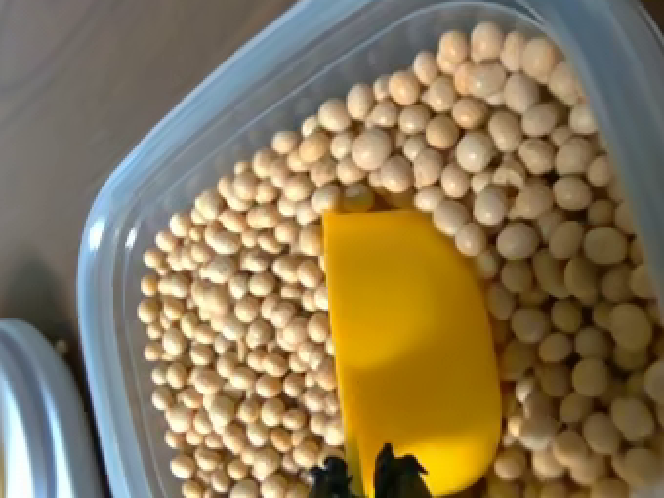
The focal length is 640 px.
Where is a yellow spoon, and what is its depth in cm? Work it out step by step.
Location: (407, 366)
Opposite edges: (334, 359), (493, 340)
Size in the image = √((493 - 334)² + (359 - 340)²) = 160 px
Real size ≈ 3.0 cm
Distance from the camera = focal length × real size / size in the image = 640 × 3.0 / 160 = 12.0 cm
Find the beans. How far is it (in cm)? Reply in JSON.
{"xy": [223, 334], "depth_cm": 16.9}
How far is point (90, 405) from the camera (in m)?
0.336
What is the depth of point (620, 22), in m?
0.083
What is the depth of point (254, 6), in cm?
23.7
